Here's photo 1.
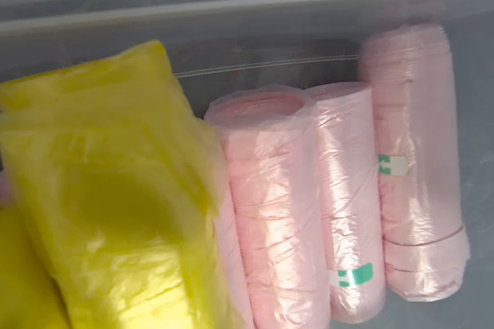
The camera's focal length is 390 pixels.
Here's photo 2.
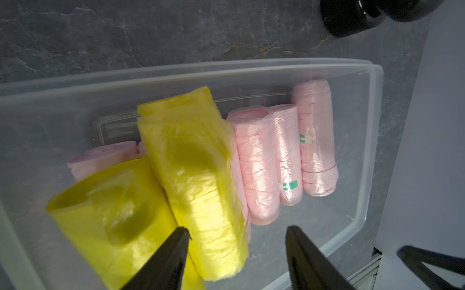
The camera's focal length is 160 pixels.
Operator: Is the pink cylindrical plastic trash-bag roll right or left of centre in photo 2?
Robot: right
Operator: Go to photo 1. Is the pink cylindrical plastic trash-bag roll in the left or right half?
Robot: right
